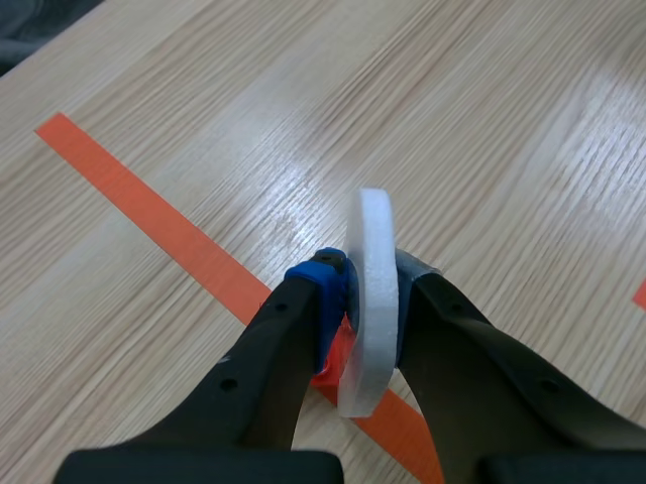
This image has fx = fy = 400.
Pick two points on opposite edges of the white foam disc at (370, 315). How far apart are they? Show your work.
Physical span ≈ 6.6 cm
Edges: (365, 417), (377, 189)
Span in the image = √((377 − 365)² + (417 − 189)²) = 228 px
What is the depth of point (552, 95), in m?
0.22
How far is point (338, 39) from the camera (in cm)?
25.6
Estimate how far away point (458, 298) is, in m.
0.10
